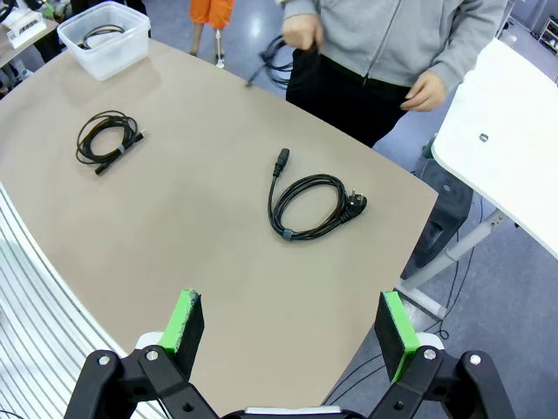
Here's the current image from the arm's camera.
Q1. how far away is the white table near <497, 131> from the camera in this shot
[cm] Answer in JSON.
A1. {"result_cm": 75.7}

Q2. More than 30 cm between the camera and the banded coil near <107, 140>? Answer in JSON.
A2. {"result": true}

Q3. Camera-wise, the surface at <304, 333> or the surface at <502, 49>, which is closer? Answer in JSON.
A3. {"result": "surface at <304, 333>"}

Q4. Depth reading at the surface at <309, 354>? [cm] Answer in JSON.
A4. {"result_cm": 44.7}

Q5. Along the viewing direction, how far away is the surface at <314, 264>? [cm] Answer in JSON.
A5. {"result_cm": 51.8}

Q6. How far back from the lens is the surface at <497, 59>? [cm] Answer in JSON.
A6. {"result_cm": 101.2}

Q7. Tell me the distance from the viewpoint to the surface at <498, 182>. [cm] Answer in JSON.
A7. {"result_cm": 65.8}

